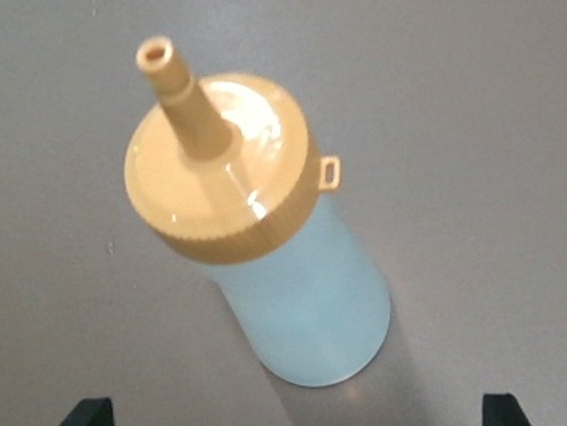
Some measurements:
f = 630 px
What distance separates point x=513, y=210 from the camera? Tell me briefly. About 307 millimetres from the camera.
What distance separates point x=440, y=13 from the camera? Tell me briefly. About 371 millimetres from the camera.
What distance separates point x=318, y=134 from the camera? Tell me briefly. About 354 millimetres from the camera.
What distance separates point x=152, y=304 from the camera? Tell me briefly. About 334 millimetres from the camera.
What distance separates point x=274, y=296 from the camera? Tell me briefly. About 208 millimetres from the camera.
